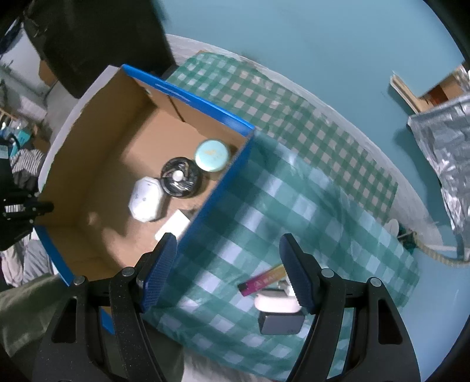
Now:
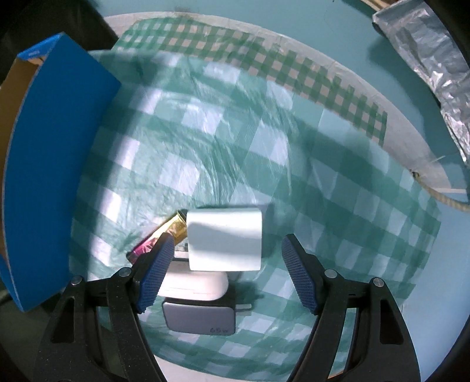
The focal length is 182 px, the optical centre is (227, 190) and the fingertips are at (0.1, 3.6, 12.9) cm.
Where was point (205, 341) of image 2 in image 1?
[266, 343]
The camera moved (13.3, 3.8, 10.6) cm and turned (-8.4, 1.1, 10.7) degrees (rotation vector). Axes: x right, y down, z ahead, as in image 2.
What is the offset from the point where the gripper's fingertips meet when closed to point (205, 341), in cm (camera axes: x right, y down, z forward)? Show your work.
In image 1: (266, 343)
Lens distortion: too large to triangulate
Estimated depth ≈ 16.3 cm
Right of the camera ≈ -2.7 cm
Down from the camera ≈ 18.3 cm
From the fingertips = (right, down, depth) - fingertips = (-2.7, 18.3, 16.3) - (0.1, 3.6, 12.9) = (-2.8, 14.7, 3.4) cm
Between the fingers? no
